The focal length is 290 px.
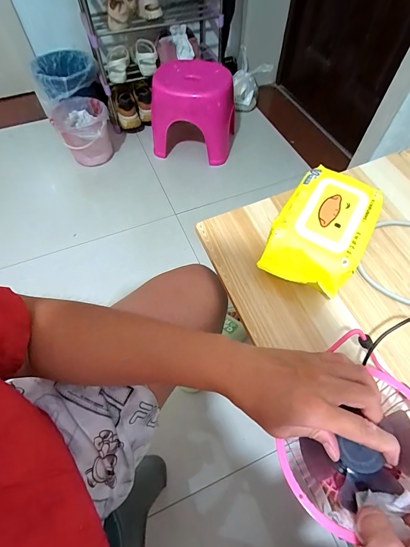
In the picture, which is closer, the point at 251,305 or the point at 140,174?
the point at 251,305

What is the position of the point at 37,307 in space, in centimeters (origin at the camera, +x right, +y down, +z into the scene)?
(-16.6, 3.4, 29.0)

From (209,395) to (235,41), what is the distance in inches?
55.87

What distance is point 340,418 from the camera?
0.222m

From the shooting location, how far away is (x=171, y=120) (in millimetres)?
1071

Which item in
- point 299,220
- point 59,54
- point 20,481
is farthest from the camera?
point 59,54

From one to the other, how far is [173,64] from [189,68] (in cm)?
6.3

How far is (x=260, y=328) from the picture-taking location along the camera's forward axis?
0.343 m

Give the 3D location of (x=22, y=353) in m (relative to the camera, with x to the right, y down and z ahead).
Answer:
(-0.167, 0.073, 0.266)

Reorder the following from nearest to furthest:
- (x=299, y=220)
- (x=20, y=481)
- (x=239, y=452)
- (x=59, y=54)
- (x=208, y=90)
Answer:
1. (x=20, y=481)
2. (x=299, y=220)
3. (x=239, y=452)
4. (x=208, y=90)
5. (x=59, y=54)

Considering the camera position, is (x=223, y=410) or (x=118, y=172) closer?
(x=223, y=410)

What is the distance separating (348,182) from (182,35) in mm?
1086

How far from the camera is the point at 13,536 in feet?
0.666

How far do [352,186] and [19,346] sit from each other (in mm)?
405

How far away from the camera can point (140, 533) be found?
0.486 metres

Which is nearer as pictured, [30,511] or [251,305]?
[30,511]

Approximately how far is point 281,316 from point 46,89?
4.704ft

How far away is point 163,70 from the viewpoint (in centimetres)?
103.3

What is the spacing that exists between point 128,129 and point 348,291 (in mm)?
1287

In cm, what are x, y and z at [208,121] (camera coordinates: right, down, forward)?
(1.5, -56.9, 109.0)

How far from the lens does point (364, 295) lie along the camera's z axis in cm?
35.3

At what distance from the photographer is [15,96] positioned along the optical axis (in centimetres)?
154.8

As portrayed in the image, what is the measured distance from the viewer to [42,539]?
0.711 feet
